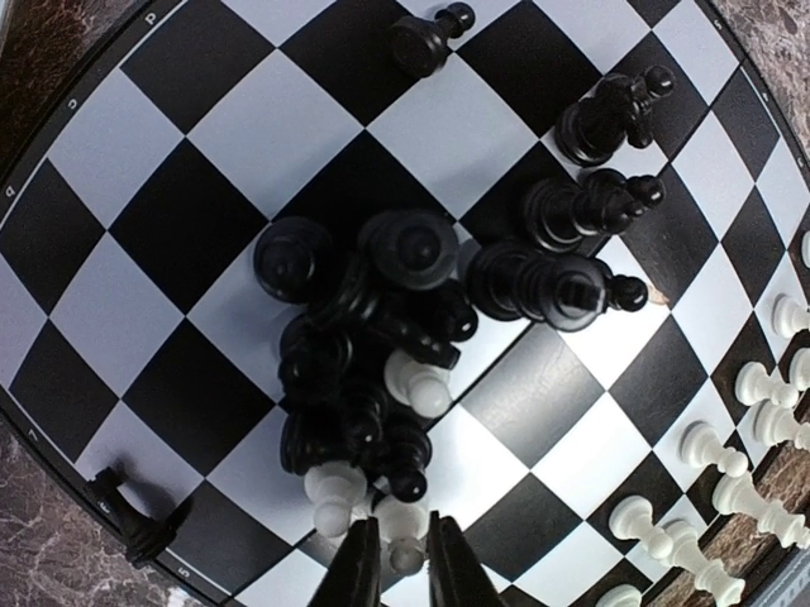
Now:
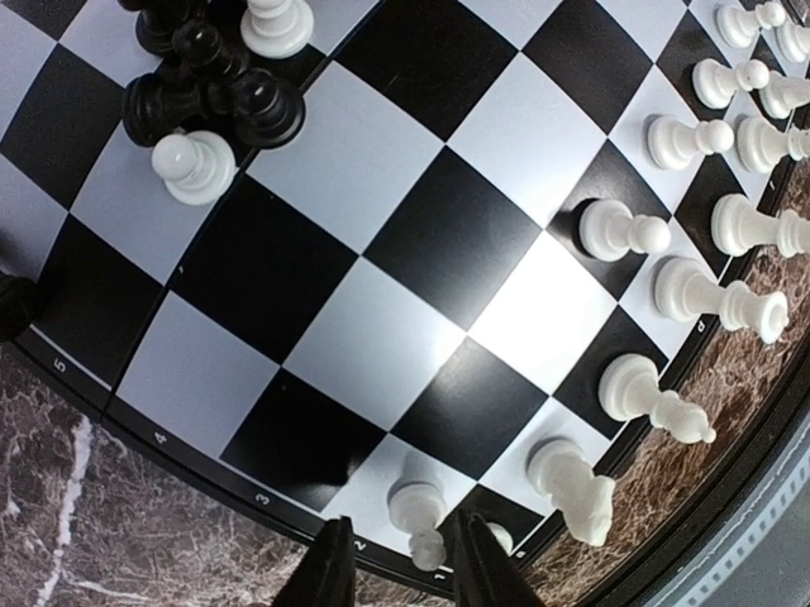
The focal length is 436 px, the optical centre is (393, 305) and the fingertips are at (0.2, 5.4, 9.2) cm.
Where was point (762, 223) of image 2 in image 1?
[753, 500]
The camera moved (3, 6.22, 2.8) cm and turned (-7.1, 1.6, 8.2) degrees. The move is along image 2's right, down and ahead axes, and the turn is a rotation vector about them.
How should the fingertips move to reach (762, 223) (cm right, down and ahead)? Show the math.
Match in image 1: (753, 500)
Lens distortion: too large to triangulate
Depth by eye ≈ 9.3 cm
Right of the camera ≈ 10.7 cm
Down from the camera ≈ -2.4 cm
Offset = (right, down, depth) - fingertips = (10.7, -2.4, 9.3) - (0.2, 5.4, 9.2) = (10.5, -7.8, 0.1) cm
If I closed now, would that point be between the fingertips? no
